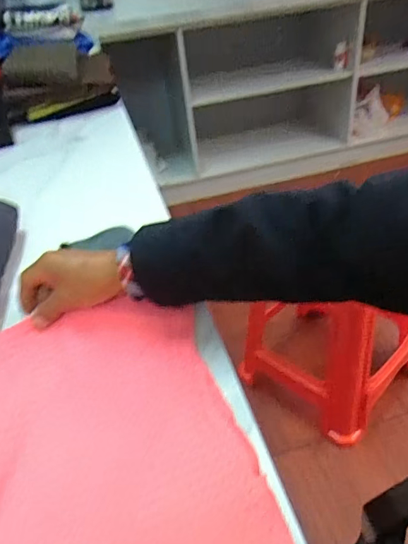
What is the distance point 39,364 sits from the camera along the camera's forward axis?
451mm

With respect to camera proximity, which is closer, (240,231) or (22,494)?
(22,494)

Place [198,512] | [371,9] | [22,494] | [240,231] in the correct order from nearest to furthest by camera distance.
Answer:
[198,512]
[22,494]
[240,231]
[371,9]

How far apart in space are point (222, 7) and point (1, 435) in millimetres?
1457

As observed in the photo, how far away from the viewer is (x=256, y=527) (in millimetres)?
294

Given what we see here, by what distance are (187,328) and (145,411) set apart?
11.0 centimetres

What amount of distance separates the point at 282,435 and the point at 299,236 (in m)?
0.89

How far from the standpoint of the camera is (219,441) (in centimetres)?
35.7

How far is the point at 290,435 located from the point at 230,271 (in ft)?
2.79

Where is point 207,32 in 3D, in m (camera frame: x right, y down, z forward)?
(0.016, -0.781, 1.495)

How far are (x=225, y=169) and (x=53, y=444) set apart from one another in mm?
1817

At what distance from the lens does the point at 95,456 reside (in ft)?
1.20

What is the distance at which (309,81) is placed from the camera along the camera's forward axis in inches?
67.66

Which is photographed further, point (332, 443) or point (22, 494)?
point (332, 443)

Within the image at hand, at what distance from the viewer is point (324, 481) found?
105.4cm

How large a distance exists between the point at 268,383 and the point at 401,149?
4.304 ft

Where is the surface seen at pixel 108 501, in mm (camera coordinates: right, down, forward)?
(-75, 183, 331)

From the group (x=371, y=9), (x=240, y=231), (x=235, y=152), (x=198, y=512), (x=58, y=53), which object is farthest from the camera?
(x=235, y=152)

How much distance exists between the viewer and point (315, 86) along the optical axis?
5.699 ft

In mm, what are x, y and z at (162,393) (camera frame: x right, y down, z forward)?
(-41, 121, 417)

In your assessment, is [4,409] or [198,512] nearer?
[198,512]

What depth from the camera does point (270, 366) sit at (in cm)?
114.2

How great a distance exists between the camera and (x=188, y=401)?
406mm
